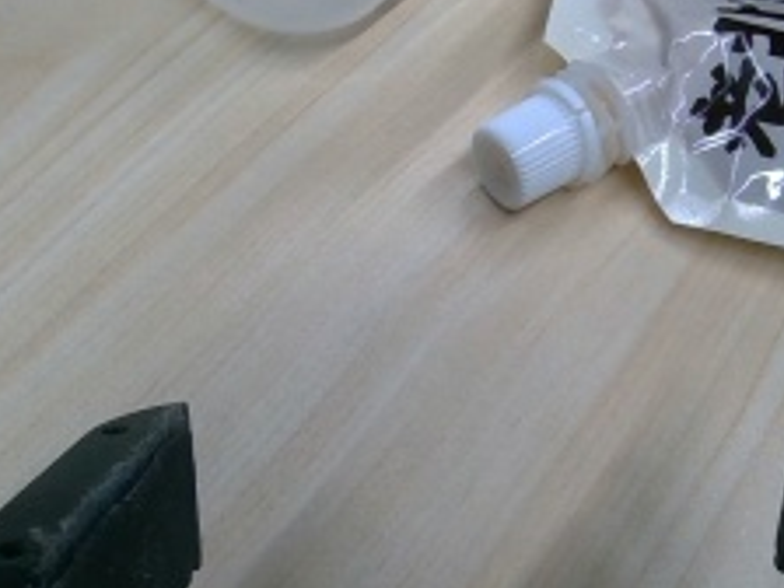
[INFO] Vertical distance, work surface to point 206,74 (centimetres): 0.0
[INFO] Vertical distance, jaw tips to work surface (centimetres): 1.7
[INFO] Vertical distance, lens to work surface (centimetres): 12.3
